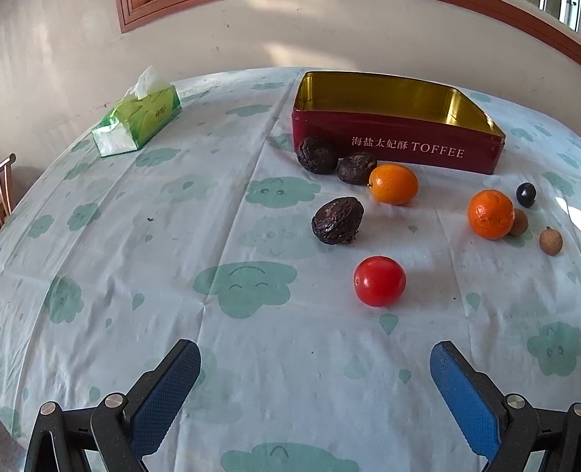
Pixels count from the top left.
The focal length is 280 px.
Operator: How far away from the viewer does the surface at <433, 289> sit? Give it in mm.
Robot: The depth is 162 millimeters.
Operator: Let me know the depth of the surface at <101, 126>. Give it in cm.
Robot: 32.1 centimeters, roughly.
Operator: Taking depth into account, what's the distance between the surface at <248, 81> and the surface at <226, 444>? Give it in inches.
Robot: Roughly 23.2 inches in a straight line.
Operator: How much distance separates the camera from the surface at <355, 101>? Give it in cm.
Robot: I'd estimate 38.2 centimeters.
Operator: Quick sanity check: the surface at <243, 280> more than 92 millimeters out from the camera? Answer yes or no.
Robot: Yes.
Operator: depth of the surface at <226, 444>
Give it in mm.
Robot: It's about 110 millimeters away.
